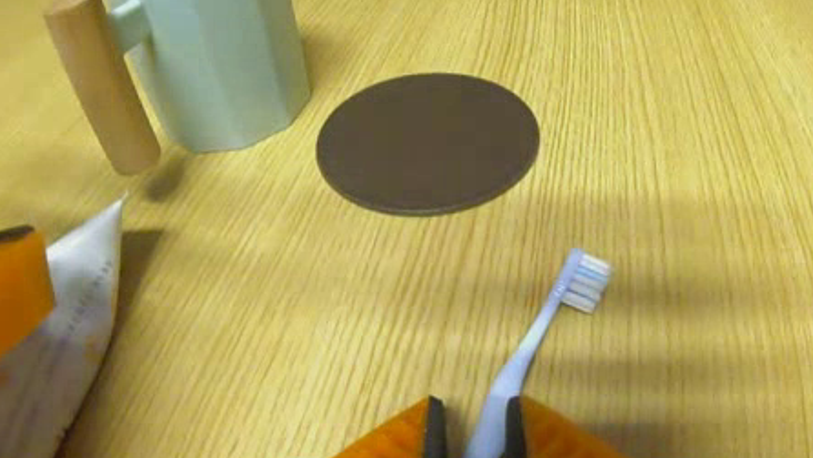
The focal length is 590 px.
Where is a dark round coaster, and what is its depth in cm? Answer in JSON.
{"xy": [432, 139], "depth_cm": 23.4}
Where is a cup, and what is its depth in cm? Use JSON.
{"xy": [181, 11], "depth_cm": 18.7}
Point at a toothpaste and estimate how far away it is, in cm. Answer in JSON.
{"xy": [51, 380], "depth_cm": 13.2}
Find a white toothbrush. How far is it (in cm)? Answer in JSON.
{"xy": [578, 289], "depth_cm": 17.4}
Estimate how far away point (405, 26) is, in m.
0.315
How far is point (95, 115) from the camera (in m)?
0.177
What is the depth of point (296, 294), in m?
0.180
